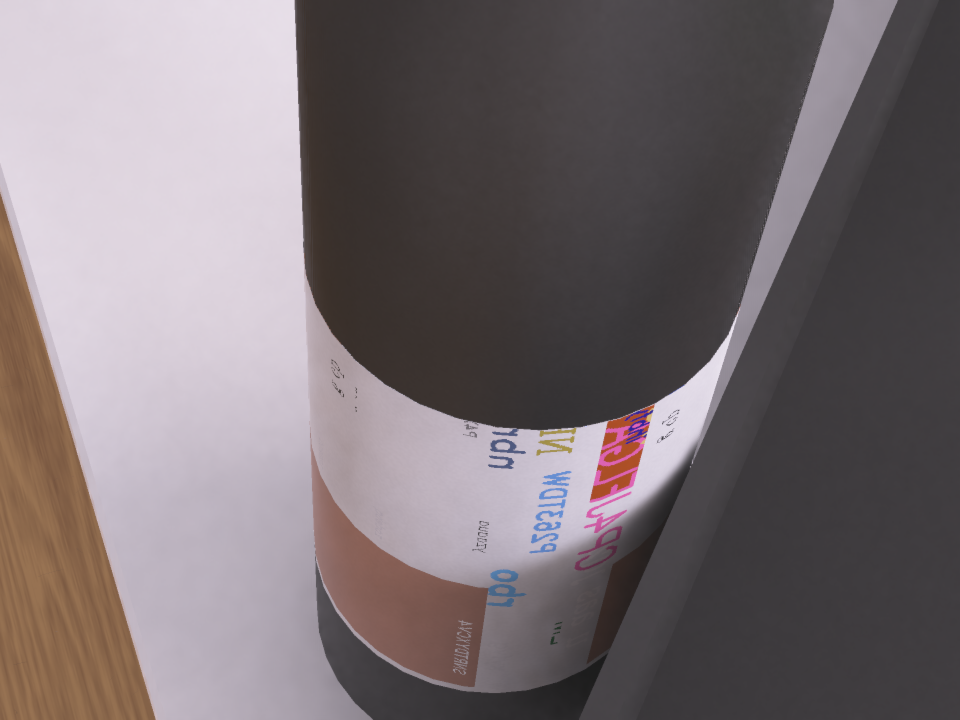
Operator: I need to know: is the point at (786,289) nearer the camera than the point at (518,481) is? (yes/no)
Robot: no
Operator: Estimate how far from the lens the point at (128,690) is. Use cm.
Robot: The depth is 140.8 centimetres.
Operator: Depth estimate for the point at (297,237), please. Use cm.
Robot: The point at (297,237) sits about 52.8 centimetres away.
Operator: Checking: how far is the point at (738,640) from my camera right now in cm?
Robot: 45.1 centimetres, roughly.
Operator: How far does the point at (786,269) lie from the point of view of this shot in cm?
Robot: The camera is 37.7 centimetres from the point at (786,269).
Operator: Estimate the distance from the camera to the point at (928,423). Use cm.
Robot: 49.8 centimetres or so.
